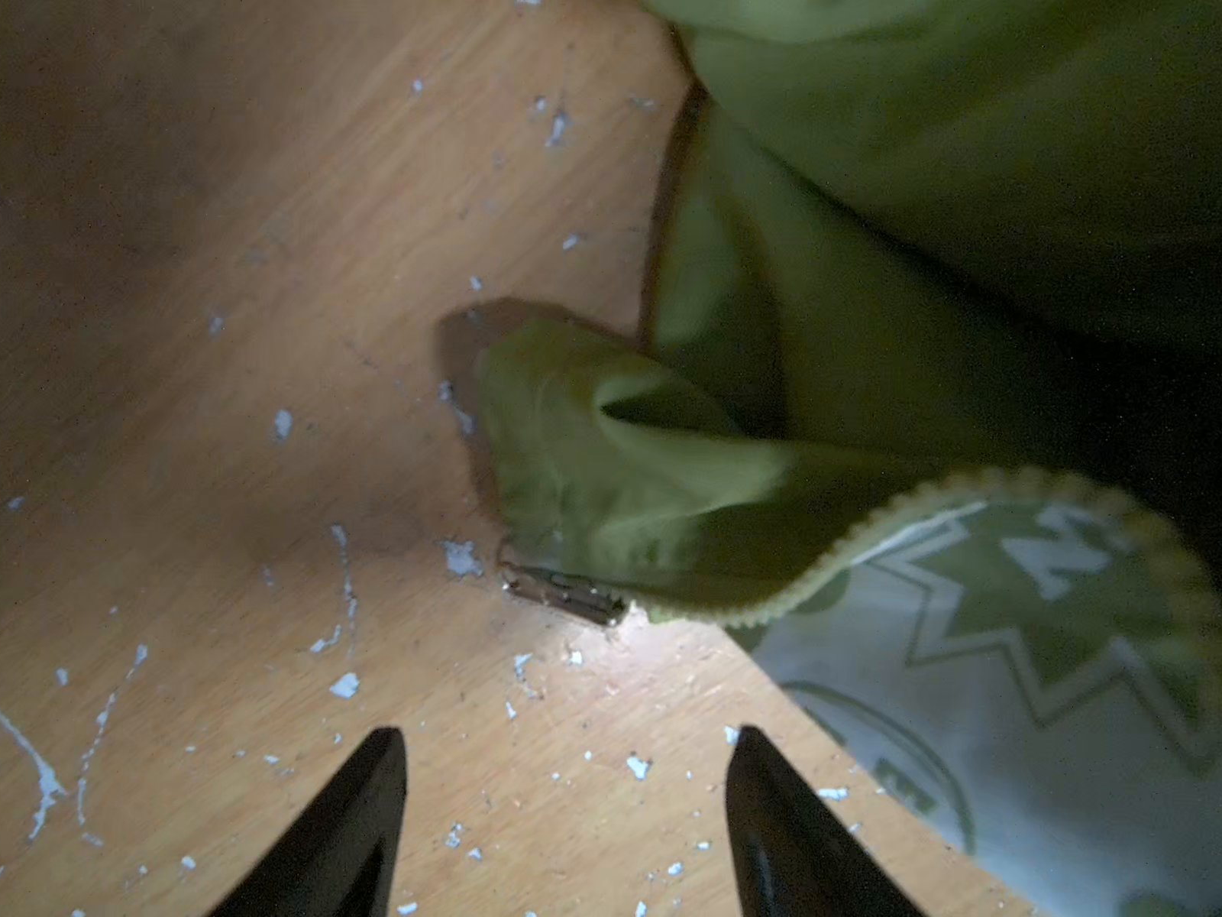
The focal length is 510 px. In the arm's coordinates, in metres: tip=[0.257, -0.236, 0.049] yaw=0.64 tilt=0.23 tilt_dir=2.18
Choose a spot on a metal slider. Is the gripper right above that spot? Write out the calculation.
Metal slider: pixel (564, 591)
Going straight down, the gripper lands at: (555, 627)
Offset right in the image: about 0.002 m
Offset up in the image: about 0.012 m
Image right, in the arm's axes = (cos(yaw), sin(yaw)) = (cos(0.64), sin(0.64)) = (0.802, 0.597)
Image up, in the arm's axes = (-sin(yaw), cos(yaw)) = (-0.597, 0.802)
Move = offset right * image right + offset up * image up = 0.002 * (0.802, 0.597) + 0.012 * (-0.597, 0.802) = (-0.006, 0.011) m
Goal = tip + move = (0.257, -0.236) + (-0.006, 0.011) = (0.251, -0.225) m
Length of the move = sqrt((-0.006)^2 + 0.011^2) = 0.013 m
Lined up (within 0.02 m)? 0.013 < 0.02, so yes
